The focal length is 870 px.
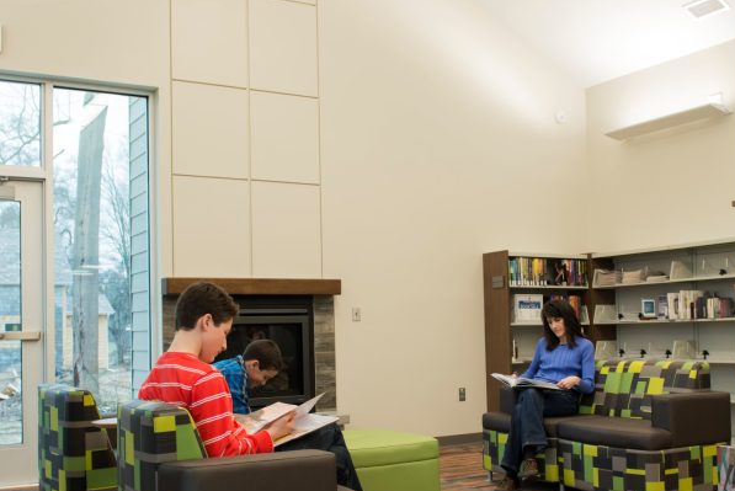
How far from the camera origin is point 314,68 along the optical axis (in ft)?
24.2

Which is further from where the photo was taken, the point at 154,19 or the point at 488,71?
the point at 488,71

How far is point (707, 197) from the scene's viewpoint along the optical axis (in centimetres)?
743

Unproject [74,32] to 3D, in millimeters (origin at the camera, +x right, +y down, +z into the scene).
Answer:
(-2088, -1512, 6435)

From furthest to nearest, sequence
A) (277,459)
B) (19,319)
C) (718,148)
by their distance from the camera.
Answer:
(718,148), (19,319), (277,459)

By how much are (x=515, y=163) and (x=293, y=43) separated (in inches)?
95.3

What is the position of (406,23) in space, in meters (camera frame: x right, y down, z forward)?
(0.36, -1.97, 7.92)

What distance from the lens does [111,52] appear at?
653 centimetres

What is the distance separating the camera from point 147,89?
670cm

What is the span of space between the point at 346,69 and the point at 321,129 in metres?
0.61

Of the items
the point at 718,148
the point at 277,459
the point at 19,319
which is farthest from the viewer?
the point at 718,148

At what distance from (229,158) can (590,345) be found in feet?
10.2

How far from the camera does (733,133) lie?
727 centimetres

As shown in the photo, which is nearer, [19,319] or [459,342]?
[19,319]

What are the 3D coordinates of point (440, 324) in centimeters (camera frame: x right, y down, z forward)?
(65, 71, 774)

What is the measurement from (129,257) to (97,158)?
77 centimetres

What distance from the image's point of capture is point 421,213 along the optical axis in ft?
25.5

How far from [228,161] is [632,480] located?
3.86m

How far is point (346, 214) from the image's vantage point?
737cm

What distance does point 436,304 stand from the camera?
25.4ft

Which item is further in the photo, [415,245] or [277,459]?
[415,245]

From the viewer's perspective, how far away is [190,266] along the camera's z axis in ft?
21.7

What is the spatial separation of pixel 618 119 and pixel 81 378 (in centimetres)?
538
